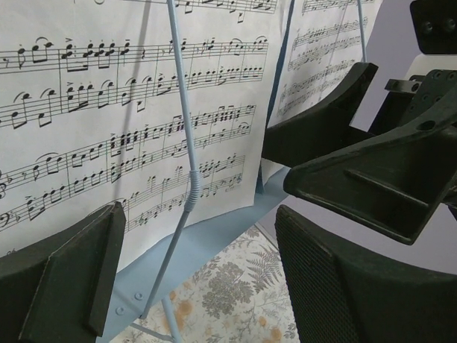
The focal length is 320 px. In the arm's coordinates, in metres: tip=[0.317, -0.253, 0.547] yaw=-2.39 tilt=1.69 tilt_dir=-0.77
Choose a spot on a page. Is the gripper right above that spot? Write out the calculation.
Page: at (34, 133)
Where the gripper would land: (155, 273)
Offset right in the image: about -0.073 m
Offset up in the image: about 0.000 m
Image right, in the arm's axes = (cos(yaw), sin(yaw)) = (cos(-2.39), sin(-2.39)) = (-0.731, -0.683)
Image up, in the arm's axes = (-sin(yaw), cos(yaw)) = (0.683, -0.731)
Move = offset right * image right + offset up * image up = -0.073 * (-0.731, -0.683) + 0.000 * (0.683, -0.731) = (0.053, 0.050) m
Target = tip + move = (0.317, -0.253) + (0.053, 0.050) = (0.370, -0.203) m
Distance to move = sqrt(0.053^2 + 0.050^2) = 0.073 m
Lined up (within 0.02 m)? 0.073 >= 0.02, so no
